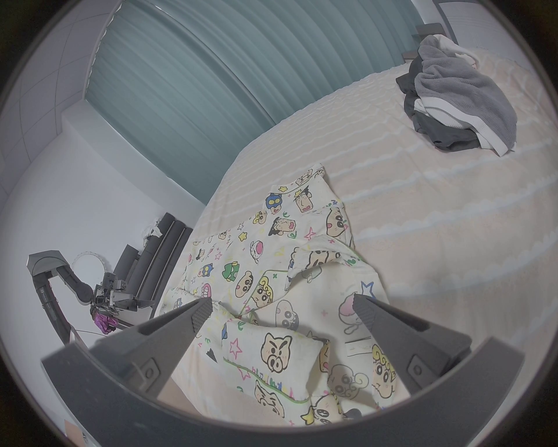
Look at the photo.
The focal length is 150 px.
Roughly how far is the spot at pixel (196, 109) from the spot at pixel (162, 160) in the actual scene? Approximately 90.2 cm.
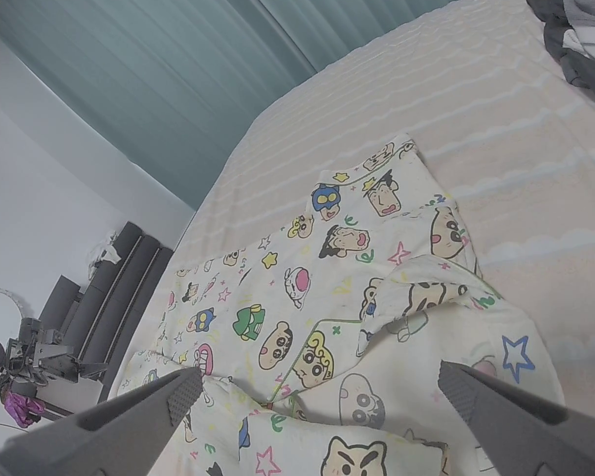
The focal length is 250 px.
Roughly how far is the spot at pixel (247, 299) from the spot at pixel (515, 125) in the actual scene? Approximately 38.3 cm.
